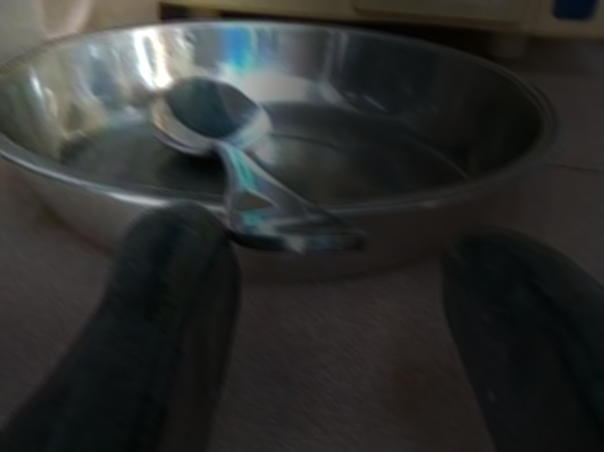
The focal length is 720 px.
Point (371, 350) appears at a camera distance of 6in.
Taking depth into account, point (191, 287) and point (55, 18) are 8in apart.
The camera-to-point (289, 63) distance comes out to 10in.
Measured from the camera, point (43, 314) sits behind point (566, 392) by 3in.
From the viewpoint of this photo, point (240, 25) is 10in away.
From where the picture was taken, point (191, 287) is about 3in away.
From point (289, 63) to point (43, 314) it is 5in.
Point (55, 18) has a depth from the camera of 10in.
